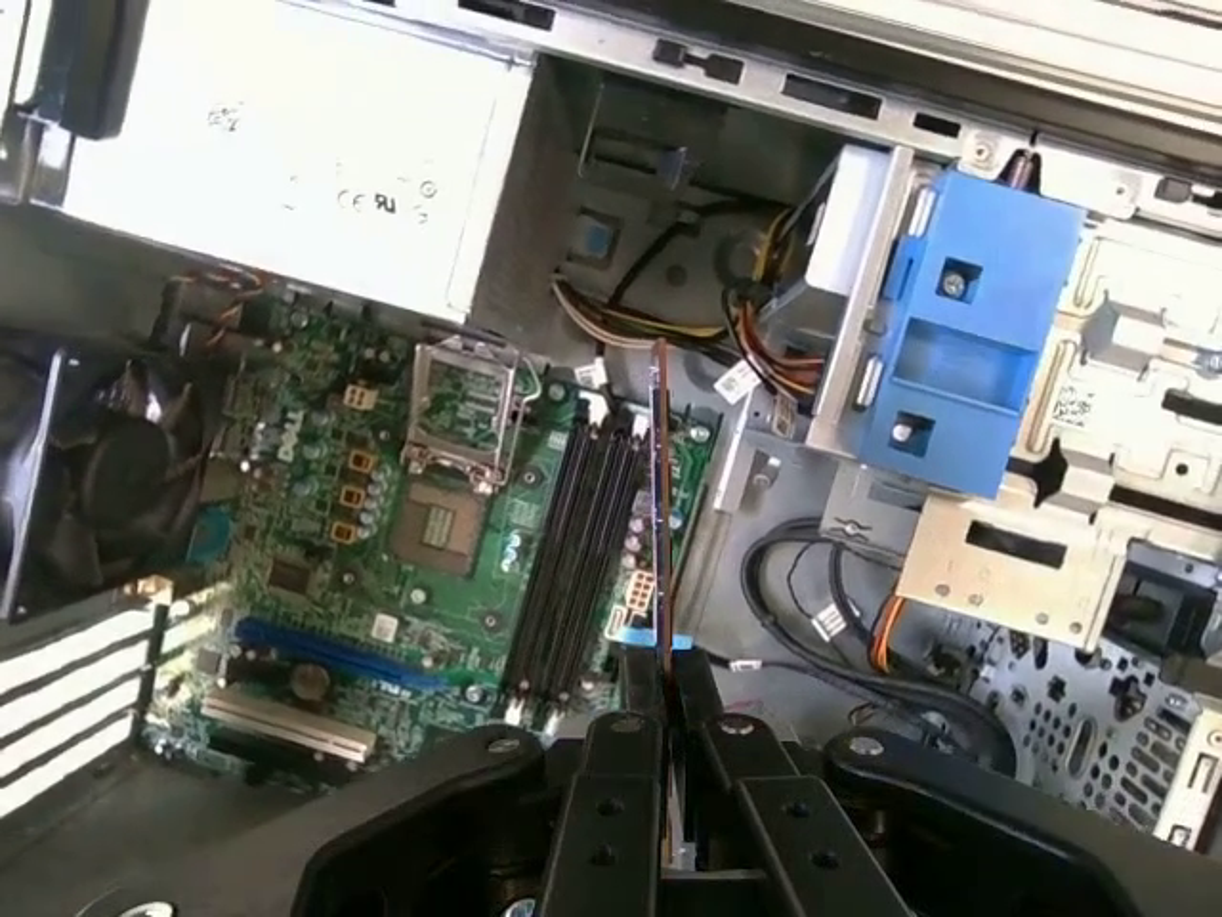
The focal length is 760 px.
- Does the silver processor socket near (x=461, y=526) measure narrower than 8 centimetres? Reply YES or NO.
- YES
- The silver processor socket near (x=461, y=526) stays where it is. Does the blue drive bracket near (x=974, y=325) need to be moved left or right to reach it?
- left
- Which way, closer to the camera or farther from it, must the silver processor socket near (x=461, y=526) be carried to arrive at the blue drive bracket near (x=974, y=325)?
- closer
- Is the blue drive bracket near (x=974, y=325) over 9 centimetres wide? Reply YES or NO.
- NO
